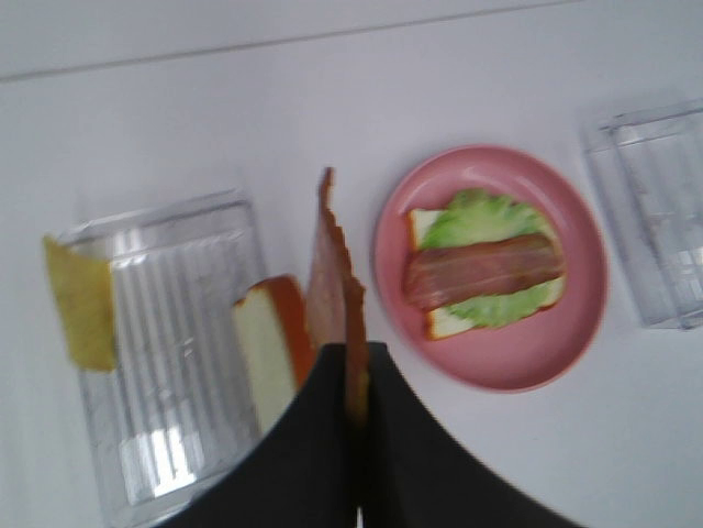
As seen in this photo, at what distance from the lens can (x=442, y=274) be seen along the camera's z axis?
1.439 ft

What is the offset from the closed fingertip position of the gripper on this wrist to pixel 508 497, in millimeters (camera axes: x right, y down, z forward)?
(19, -1, -56)

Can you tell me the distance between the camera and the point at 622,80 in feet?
1.829

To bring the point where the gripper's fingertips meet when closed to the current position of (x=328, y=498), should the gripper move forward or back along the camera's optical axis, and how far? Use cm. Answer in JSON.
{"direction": "back", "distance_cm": 5.6}

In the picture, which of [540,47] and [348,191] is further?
[540,47]

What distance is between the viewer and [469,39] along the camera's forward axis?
0.529m

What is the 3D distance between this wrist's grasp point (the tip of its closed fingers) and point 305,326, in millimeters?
189

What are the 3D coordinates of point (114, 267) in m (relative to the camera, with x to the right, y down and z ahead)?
(-0.181, 0.021, 0.421)

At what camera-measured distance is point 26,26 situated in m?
0.446

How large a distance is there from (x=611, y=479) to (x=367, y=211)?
1.004 feet

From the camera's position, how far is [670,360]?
1.646 feet

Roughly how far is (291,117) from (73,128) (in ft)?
0.576

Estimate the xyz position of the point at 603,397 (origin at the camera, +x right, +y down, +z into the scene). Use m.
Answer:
(0.222, 0.138, 0.479)

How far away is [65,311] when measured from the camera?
0.348 metres

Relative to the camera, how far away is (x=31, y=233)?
1.357ft

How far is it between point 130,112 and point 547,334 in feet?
1.310

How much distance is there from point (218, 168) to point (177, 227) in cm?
5.9

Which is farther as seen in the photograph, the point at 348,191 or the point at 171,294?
the point at 348,191

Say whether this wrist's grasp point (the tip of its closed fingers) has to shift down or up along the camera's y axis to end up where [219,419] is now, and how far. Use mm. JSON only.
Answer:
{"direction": "down", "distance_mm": 104}

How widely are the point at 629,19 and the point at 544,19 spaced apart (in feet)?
0.335

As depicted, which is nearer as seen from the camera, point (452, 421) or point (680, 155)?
point (452, 421)

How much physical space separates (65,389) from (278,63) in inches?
12.36

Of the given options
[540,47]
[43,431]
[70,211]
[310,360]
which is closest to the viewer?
[310,360]

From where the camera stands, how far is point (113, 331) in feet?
1.347

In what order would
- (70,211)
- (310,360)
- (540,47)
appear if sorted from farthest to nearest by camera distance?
(540,47) → (70,211) → (310,360)

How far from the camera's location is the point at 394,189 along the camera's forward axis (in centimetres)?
48.3

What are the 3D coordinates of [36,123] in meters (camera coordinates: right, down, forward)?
(-0.247, -0.092, 0.432)
